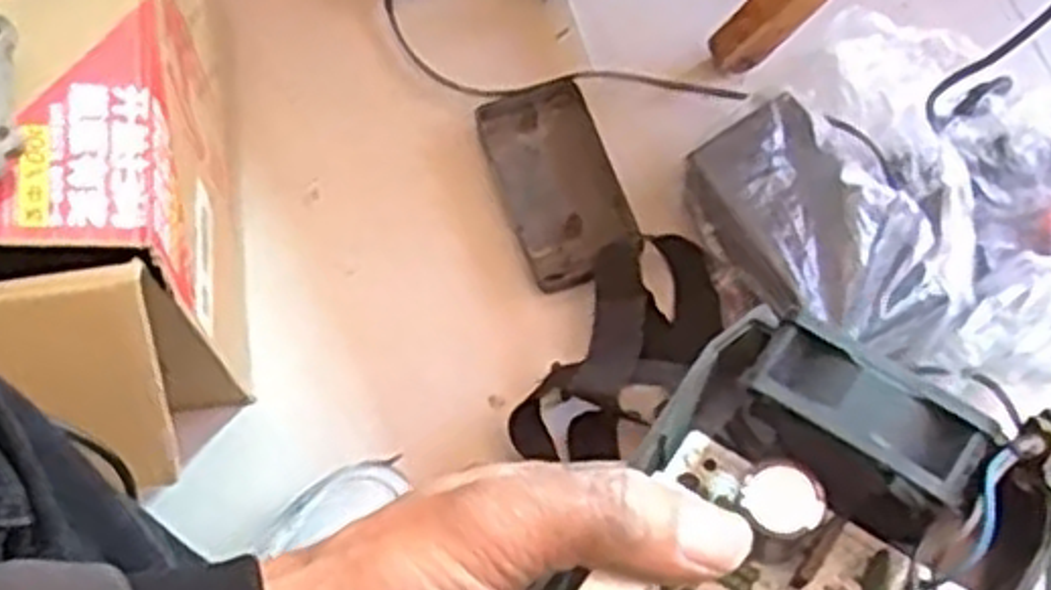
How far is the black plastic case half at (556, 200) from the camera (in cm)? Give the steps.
Opposite edges: (508, 96), (585, 281)
Real size ≈ 14.9 cm
Size in the image = √((585 − 508)² + (281 − 96)²) = 200 px
Focal length ≈ 1160 px
Depth = focal length × real size ÷ size in the image = 1160 × 14.9 ÷ 200 = 86.4 cm
